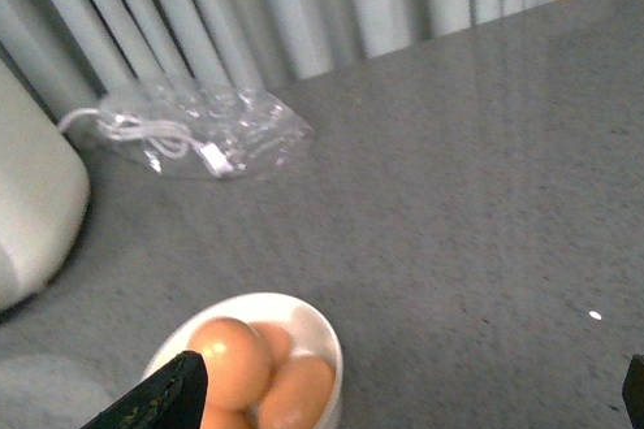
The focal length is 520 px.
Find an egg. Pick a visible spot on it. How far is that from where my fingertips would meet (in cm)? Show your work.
Where the fingertips would meet: pixel (403, 368), depth ~ 10.0 cm
Egg: pixel (293, 404), depth ~ 26.9 cm
Ahead = object depth - fingertip depth = 26.9 - 10.0 = 16.9 cm
Right of the fingertips ~ -4.4 cm
Down from the fingertips ~ 5.7 cm
Distance = sqrt(ahead**2 + right**2 + down**2) = sqrt(16.9**2 + (-4.4)**2 + 5.7**2) = 18.4 cm
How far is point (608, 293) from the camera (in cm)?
32.3
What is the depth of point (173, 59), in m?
0.568
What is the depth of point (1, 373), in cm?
39.2
